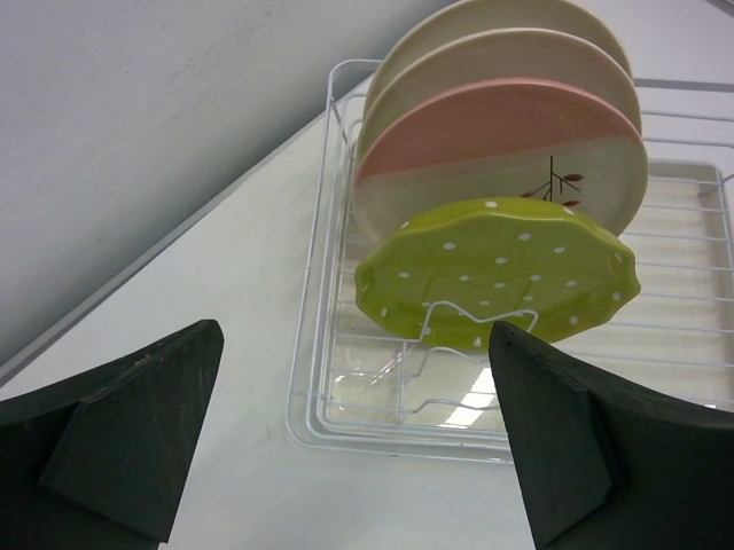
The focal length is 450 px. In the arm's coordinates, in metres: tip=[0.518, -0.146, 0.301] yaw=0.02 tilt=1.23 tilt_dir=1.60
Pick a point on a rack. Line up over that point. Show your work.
Rack: pixel (373, 390)
Going straight down, the gripper lands at: (370, 401)
Offset right in the image ≈ 0.003 m
Offset up in the image ≈ 0.010 m
Image right, in the arm's axes = (cos(yaw), sin(yaw)) = (cos(0.02), sin(0.02)) = (1.000, 0.020)
Image up, in the arm's axes = (-sin(yaw), cos(yaw)) = (-0.020, 1.000)
Move = offset right × image right + offset up × image up = 0.003 × (1.000, 0.020) + 0.010 × (-0.020, 1.000) = (0.003, 0.010) m
Goal = tip + move = (0.518, -0.146) + (0.003, 0.010) = (0.521, -0.136) m
Distance to move = √(0.003² + 0.010²) = 0.010 m
Lined up before moving (within 0.02 m)? 0.010 < 0.02, so yes
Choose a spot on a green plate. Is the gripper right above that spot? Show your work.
Green plate: pixel (529, 262)
Going straight down, the gripper lands at: (370, 401)
Offset right in the image ≈ 0.105 m
Offset up in the image ≈ 0.072 m
Image right, in the arm's axes = (cos(yaw), sin(yaw)) = (cos(0.02), sin(0.02)) = (1.000, 0.020)
Image up, in the arm's axes = (-sin(yaw), cos(yaw)) = (-0.020, 1.000)
Move = offset right × image right + offset up × image up = 0.105 × (1.000, 0.020) + 0.072 × (-0.020, 1.000) = (0.104, 0.074) m
Goal = tip + move = (0.518, -0.146) + (0.104, 0.074) = (0.622, -0.072) m
Distance to move = √(0.104² + 0.074²) = 0.128 m
Lined up (within 0.02 m)? 0.128 ≥ 0.02, so no
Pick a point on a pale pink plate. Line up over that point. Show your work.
Pale pink plate: pixel (533, 138)
Going straight down, the gripper lands at: (370, 401)
Offset right in the image ≈ 0.108 m
Offset up in the image ≈ 0.144 m
Image right, in the arm's axes = (cos(yaw), sin(yaw)) = (cos(0.02), sin(0.02)) = (1.000, 0.020)
Image up, in the arm's axes = (-sin(yaw), cos(yaw)) = (-0.020, 1.000)
Move = offset right × image right + offset up × image up = 0.108 × (1.000, 0.020) + 0.144 × (-0.020, 1.000) = (0.105, 0.146) m
Goal = tip + move = (0.518, -0.146) + (0.105, 0.146) = (0.623, 0.000) m
Distance to move = √(0.105² + 0.146²) = 0.180 m
Lined up before moving (within 0.02 m)? 0.180 ≥ 0.02, so no
